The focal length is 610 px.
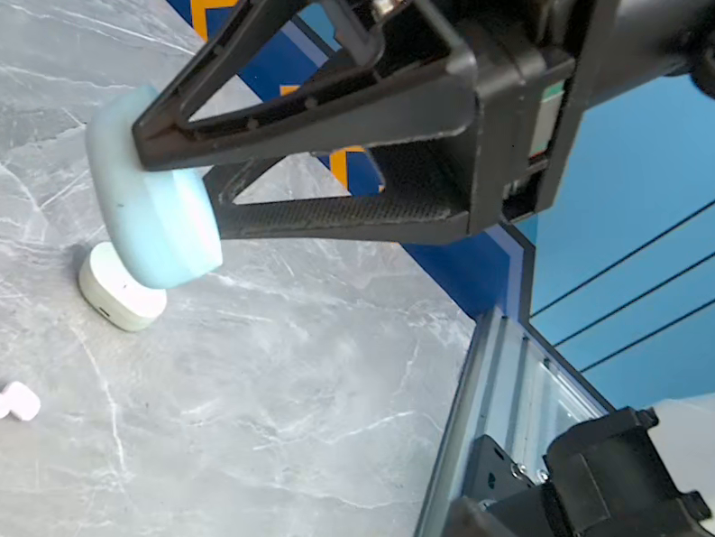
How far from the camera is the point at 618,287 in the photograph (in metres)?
0.76

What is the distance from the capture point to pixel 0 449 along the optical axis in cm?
28.2

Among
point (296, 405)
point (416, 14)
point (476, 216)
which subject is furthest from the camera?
point (296, 405)

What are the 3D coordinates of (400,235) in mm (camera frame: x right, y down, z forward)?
(10, -10, 194)

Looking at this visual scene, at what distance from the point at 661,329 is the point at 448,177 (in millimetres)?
639

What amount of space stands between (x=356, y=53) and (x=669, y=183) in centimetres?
62.4

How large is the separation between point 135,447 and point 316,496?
0.14m

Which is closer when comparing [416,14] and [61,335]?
[416,14]

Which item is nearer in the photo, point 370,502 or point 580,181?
point 370,502

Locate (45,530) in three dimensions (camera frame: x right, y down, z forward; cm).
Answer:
(-15.1, 12.3, 28.3)

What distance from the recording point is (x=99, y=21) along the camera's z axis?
55.6 centimetres

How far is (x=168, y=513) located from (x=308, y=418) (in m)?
0.14

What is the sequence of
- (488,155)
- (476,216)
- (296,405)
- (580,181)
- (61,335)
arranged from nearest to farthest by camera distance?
(488,155) < (476,216) < (61,335) < (296,405) < (580,181)

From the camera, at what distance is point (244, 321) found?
1.545 ft

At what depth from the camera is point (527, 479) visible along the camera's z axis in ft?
2.02

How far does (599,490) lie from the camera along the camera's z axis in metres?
0.45

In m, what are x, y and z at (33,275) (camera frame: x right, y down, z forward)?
(-0.200, 0.007, 0.347)

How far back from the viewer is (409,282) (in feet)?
2.27

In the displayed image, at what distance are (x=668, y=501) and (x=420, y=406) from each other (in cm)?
18.7

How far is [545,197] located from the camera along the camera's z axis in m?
0.19

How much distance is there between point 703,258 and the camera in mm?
730

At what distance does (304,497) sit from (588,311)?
0.45 meters

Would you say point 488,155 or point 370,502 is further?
point 370,502
